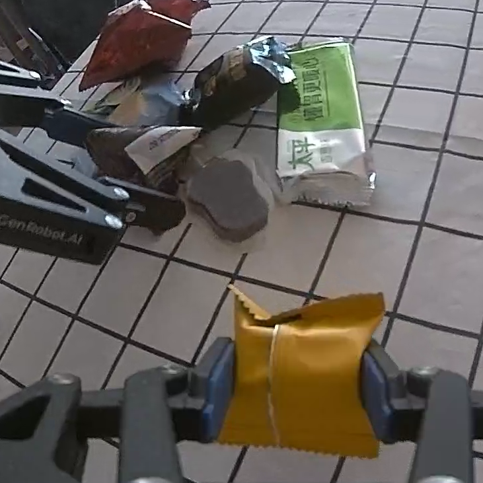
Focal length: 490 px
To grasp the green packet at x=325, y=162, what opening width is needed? I'd put it at 4.5 centimetres.
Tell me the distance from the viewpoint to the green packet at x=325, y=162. Close to 23.3 centimetres.
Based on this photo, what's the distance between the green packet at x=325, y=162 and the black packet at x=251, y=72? It comes to 7.3 centimetres.
